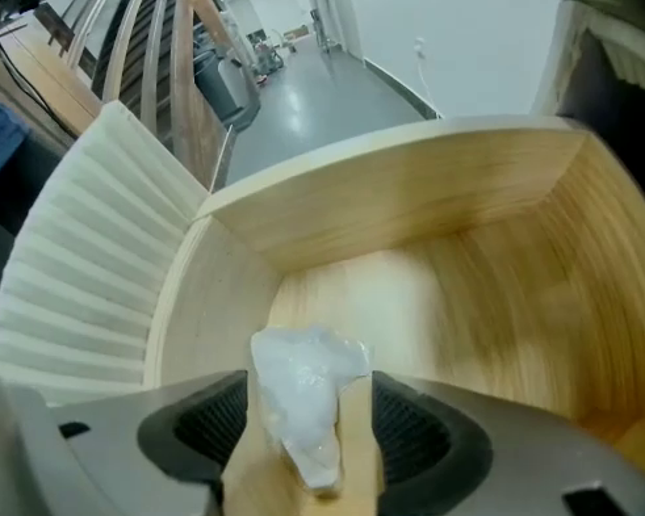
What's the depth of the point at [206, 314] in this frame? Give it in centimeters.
10.5 centimetres

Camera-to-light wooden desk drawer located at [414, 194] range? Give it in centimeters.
12.0 centimetres

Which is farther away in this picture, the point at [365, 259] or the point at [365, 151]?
the point at [365, 259]

